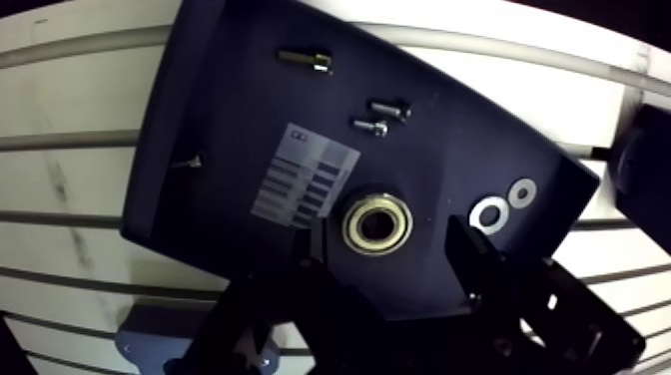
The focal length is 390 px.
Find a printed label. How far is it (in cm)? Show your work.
Pixel: (304, 180)
Edge pixels: (269, 167), (338, 197)
Apparent size = sqrt((338 - 269)^2 + (197 - 167)^2) = 75 px
True size: about 3.6 cm
Depth = focal length * true size / apparent size = 390 * 3.6 / 75 = 18.7 cm
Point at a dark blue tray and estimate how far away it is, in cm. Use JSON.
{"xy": [231, 121], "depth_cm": 16.7}
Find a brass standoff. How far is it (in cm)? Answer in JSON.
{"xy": [304, 60], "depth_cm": 15.0}
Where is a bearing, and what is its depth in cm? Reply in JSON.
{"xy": [377, 226], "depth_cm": 18.5}
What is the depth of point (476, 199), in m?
0.189
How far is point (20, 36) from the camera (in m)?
0.145
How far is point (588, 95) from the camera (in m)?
0.170
